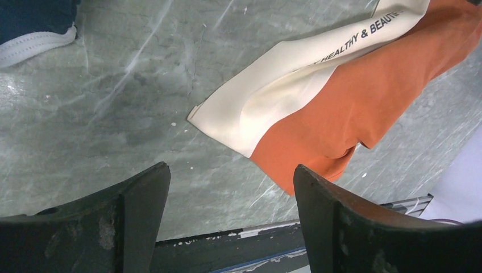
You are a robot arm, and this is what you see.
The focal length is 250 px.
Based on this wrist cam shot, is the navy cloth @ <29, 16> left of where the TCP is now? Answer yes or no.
Yes
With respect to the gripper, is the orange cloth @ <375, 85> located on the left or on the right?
Right
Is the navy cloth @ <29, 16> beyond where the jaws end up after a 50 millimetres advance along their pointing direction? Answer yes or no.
No
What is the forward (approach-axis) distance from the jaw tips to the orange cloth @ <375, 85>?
About 10.5 centimetres
